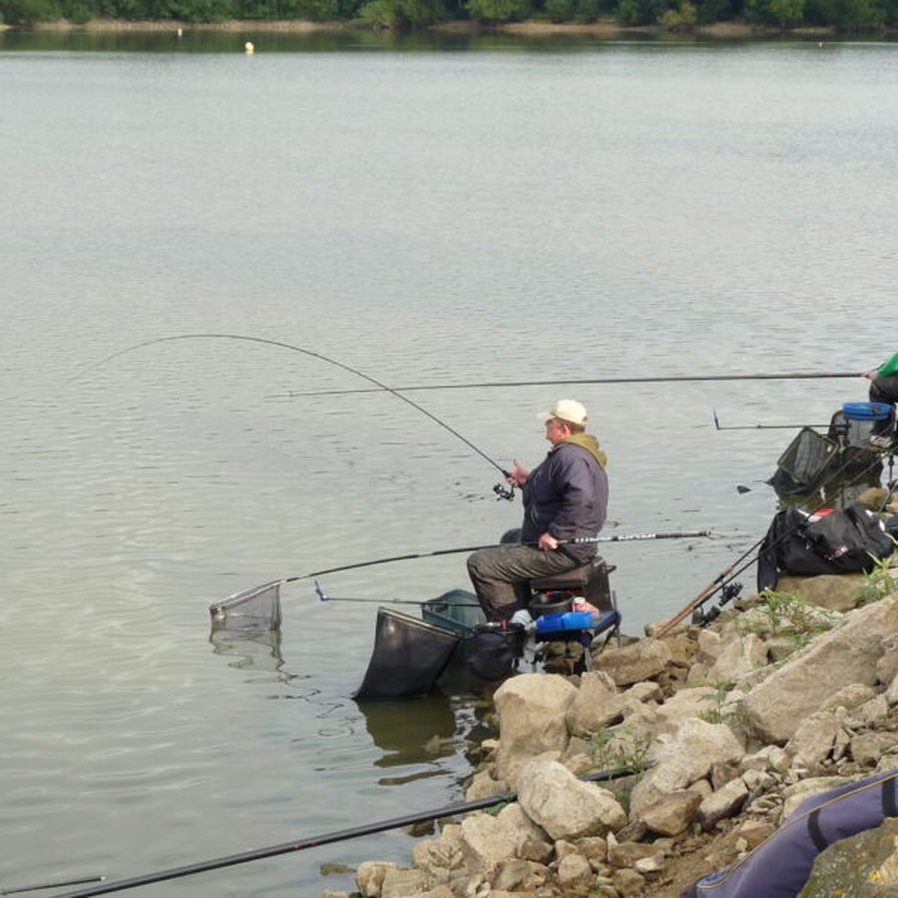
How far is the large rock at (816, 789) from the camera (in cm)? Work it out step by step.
Endpoints: (779, 818), (854, 776)
Real size ≈ 27.7 cm
Size in pixels = √((854 − 779)² + (818 − 776)²) = 86 px
Focal length ≈ 2750 px
Distance from the camera = focal length × real size ÷ size in pixels = 2750 × 27.7 ÷ 86 = 885.8 cm
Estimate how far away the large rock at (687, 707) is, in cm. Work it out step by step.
Endpoints: (657, 720), (717, 692)
Real size ≈ 28.4 cm
Size in pixels = √((717 − 657)² + (720 − 692)²) = 66 px
Distance from the camera = focal length × real size ÷ size in pixels = 2750 × 28.4 ÷ 66 = 1183.3 cm
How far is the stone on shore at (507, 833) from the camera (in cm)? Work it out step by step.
Endpoints: (464, 862), (538, 828)
Real size ≈ 29.9 cm
Size in pixels = √((538 − 464)² + (862 − 828)²) = 81 px
Distance from the camera = focal length × real size ÷ size in pixels = 2750 × 29.9 ÷ 81 = 1015.1 cm
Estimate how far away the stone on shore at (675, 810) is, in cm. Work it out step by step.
Endpoints: (647, 831), (701, 795)
Real size ≈ 22.7 cm
Size in pixels = √((701 − 647)² + (831 − 795)²) = 65 px
Distance from the camera = focal length × real size ÷ size in pixels = 2750 × 22.7 ÷ 65 = 960.4 cm
